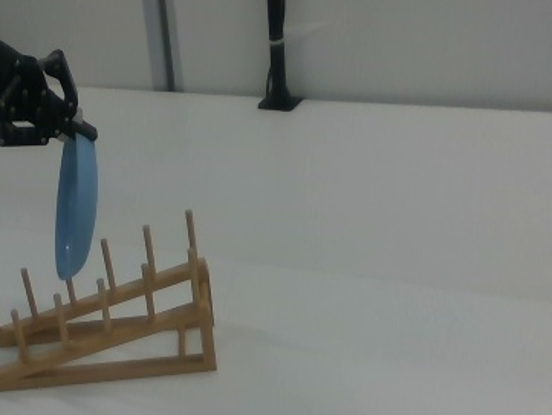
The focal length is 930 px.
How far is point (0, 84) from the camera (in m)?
0.990
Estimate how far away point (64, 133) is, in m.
1.067
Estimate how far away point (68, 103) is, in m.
1.037
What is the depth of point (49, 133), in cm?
106.6
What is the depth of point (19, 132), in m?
1.061
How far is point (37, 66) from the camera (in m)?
1.010
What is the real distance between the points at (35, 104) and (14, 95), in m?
0.026
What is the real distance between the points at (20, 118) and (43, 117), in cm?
2.6
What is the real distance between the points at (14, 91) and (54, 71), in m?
0.050
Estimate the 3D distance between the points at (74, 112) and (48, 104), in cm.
3.6
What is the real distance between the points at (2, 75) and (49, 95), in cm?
7.6
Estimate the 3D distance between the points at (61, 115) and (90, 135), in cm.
4.2
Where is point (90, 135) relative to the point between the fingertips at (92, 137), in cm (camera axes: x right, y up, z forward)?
-0.1, -0.1, -1.4
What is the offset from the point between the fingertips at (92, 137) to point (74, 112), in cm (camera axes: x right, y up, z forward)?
-1.9, 2.3, -2.7
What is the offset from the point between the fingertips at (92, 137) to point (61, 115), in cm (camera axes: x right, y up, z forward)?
-3.2, 1.8, -3.5
